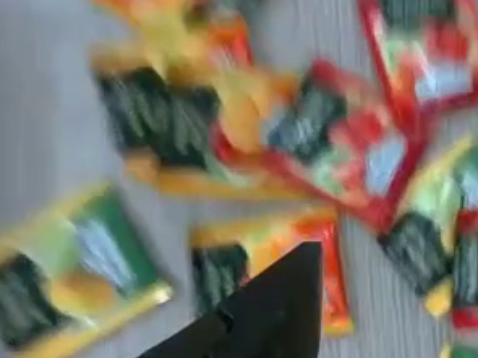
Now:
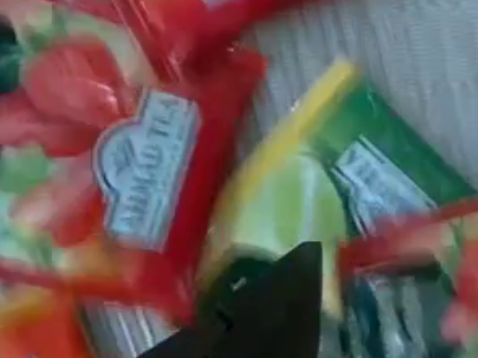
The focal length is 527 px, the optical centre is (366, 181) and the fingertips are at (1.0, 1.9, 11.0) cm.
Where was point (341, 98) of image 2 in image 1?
[467, 152]
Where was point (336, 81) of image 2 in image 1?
[466, 145]
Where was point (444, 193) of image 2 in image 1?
out of view
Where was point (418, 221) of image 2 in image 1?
out of view
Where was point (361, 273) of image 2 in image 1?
[466, 232]
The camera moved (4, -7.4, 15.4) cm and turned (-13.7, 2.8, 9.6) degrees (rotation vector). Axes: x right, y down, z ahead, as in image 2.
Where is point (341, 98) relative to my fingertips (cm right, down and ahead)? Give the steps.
Match in image 1: (467, 152)
Lens distortion: small
Without the rotation = (467, 152) rotated by (13.7, -2.8, -9.6) degrees = (427, 7)
Shift in y = 7 - 98 = -91 px
Pixels from centre = 7 - 181 = -174 px
Depth = (focal length · move down - pixels from centre · move ahead) / shift = (527 · (-7.4) - (-174) · 15.4) / (-91) = (-3899.8 - (-2679.6)) / (-91) = -1220.2 / (-91) = 13.4 cm
Right of the camera = (x - centre x) · depth / focal length = (341 - 366) · 13.4 / 527 = -0.6 cm
Down from the camera = (y - centre y) · depth / focal length = (98 - 181) · 13.4 / 527 = -2.1 cm
Offset = (right, down, depth) - fingertips = (-0.6, -2.1, 13.4) - (1.0, 1.9, 11.0) = (-1.6, -4.0, 2.4) cm
If I closed now, would that point be between the fingertips? no
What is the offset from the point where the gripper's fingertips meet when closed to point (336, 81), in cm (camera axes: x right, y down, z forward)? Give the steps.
Match in image 1: (466, 145)
Lens distortion: small
Without the rotation = (466, 145) rotated by (13.7, -2.8, -9.6) degrees = (425, 0)
Shift in x = 425 - 336 = 89 px
Pixels from centre = 425 - 366 = 59 px
Depth = (focal length · move right - pixels from centre · move ahead) / shift = (527 · 4 - 59 · 15.4) / 89 = (2108 - 908.6) / 89 = 1199.4 / 89 = 13.5 cm
Right of the camera = (x - centre x) · depth / focal length = (336 - 366) · 13.5 / 527 = -0.8 cm
Down from the camera = (y - centre y) · depth / focal length = (81 - 181) · 13.5 / 527 = -2.6 cm
Offset = (right, down, depth) - fingertips = (-0.8, -2.6, 13.5) - (1.0, 1.9, 11.0) = (-1.8, -4.5, 2.5) cm
If I closed now, would that point be between the fingertips? no
